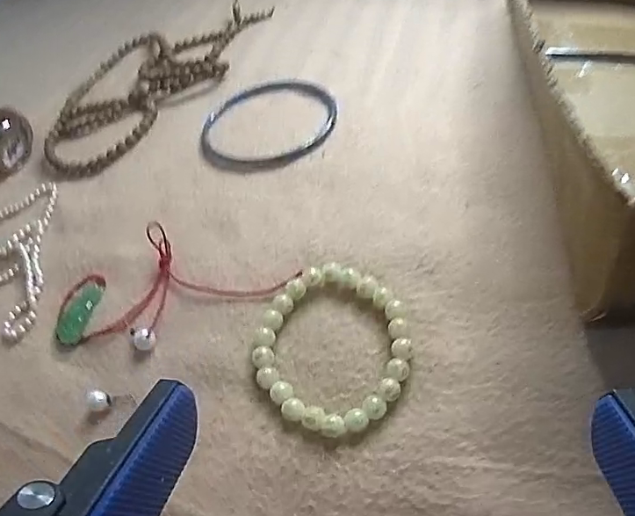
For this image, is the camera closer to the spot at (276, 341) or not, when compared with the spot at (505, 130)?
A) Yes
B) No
A
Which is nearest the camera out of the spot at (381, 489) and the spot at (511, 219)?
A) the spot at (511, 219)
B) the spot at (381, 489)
B
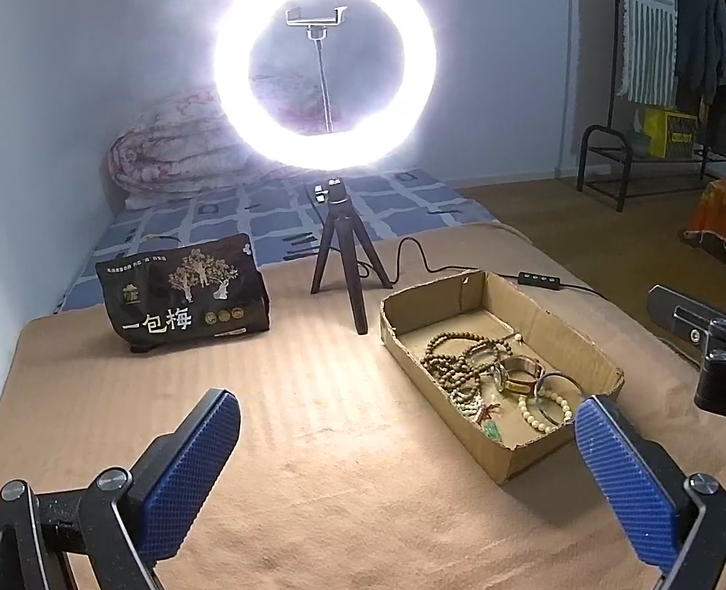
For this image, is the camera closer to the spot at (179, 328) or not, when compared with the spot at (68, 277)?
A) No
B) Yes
B
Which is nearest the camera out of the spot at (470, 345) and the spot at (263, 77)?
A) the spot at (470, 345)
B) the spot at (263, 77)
A
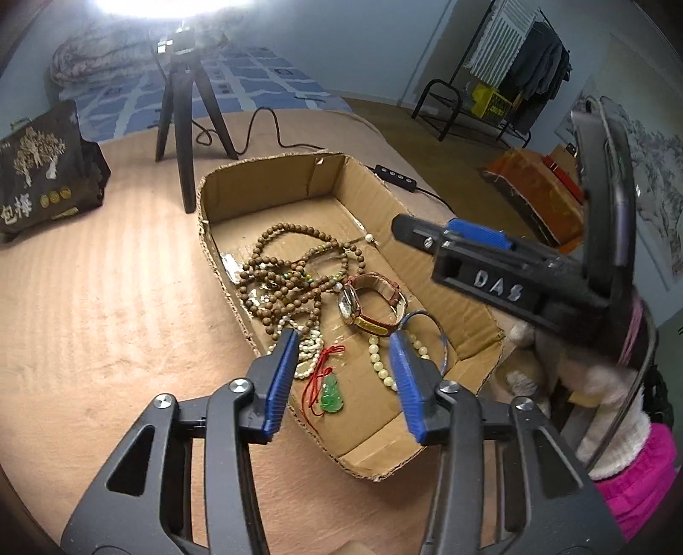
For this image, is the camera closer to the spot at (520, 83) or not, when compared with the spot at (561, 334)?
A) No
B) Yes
A
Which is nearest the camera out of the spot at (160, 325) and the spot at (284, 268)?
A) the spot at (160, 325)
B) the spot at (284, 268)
A
